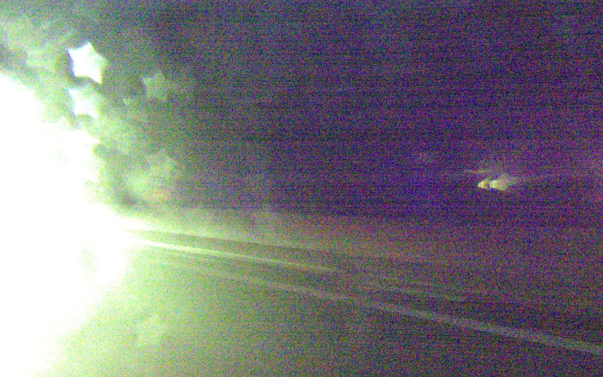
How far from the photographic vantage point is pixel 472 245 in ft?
18.9

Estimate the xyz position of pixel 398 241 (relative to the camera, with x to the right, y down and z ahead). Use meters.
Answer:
(1.44, 0.77, 6.45)

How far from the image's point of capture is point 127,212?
1109cm

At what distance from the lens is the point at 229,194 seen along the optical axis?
11.0 metres

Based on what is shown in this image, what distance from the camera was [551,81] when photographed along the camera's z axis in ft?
136

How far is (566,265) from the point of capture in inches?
201

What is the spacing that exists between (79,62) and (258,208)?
762 centimetres

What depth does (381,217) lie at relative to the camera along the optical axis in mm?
6577

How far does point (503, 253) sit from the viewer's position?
551 cm

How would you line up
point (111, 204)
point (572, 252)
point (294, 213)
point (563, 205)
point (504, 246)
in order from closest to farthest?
point (572, 252), point (504, 246), point (563, 205), point (294, 213), point (111, 204)

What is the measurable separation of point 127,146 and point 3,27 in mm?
2537

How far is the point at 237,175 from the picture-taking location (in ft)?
38.2

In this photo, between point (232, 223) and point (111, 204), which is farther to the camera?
point (111, 204)

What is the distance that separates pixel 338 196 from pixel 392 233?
8.27 feet

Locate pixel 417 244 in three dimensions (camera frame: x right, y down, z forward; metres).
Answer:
(1.65, 0.78, 6.20)

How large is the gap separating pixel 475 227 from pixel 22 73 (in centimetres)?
543

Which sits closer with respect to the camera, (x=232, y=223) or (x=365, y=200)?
(x=365, y=200)

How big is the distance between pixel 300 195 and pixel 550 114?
133 ft

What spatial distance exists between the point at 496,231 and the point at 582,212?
120 cm

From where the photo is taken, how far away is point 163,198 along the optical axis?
485 inches

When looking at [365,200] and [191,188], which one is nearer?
[365,200]

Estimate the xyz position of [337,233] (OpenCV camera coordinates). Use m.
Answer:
(0.58, 0.72, 7.09)

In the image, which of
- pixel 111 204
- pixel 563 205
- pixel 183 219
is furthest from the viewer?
pixel 111 204
